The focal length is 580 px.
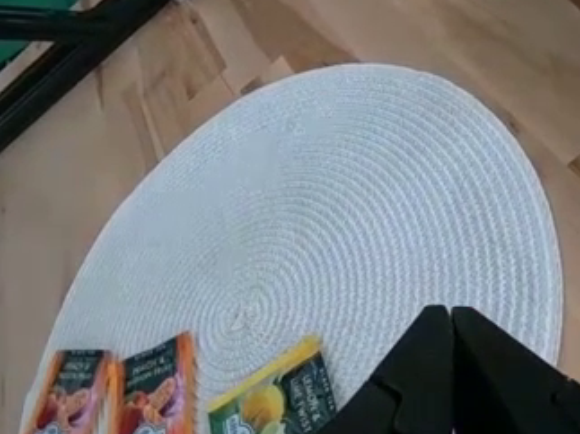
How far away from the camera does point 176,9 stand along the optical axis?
61.6cm

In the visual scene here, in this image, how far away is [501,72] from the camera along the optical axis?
319 millimetres

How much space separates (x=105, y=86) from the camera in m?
0.623

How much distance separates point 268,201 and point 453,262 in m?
0.144

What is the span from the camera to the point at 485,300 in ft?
0.839

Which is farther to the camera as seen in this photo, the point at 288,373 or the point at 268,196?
the point at 268,196

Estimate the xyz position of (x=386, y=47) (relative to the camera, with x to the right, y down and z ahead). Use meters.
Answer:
(0.066, -0.114, 0.391)

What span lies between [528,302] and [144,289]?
26.6cm

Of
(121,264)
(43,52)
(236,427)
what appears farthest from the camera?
(43,52)

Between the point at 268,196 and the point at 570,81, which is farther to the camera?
the point at 268,196

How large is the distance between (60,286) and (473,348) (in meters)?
0.450

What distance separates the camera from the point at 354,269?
0.312 meters

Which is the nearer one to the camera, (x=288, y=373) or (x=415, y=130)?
(x=288, y=373)

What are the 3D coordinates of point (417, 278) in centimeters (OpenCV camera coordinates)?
(6.4, 3.1, 28.4)

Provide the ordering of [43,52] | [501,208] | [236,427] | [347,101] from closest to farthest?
[501,208]
[236,427]
[347,101]
[43,52]

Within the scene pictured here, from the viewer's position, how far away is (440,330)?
3.50 inches

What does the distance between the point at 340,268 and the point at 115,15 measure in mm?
442

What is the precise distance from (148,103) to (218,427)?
0.330 meters

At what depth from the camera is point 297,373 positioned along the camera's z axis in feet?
0.977

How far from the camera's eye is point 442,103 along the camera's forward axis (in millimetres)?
334

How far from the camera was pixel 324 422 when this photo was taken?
273 mm

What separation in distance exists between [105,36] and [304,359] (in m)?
0.473

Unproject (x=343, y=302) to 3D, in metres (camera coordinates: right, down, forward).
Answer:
(0.029, 0.045, 0.306)
